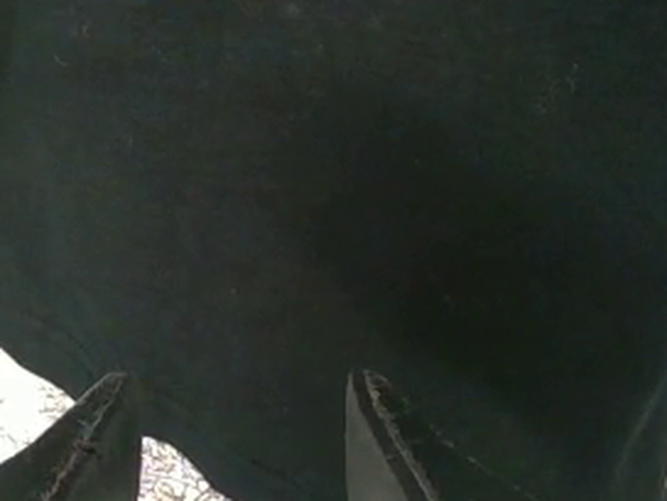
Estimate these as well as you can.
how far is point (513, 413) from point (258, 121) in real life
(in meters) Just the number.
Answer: 0.073
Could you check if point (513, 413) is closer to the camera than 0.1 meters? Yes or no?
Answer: no
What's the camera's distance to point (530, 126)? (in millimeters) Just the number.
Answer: 155
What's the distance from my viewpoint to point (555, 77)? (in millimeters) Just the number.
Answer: 151
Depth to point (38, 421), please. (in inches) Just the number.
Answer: 10.3
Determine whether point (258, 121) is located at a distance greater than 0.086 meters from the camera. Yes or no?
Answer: yes
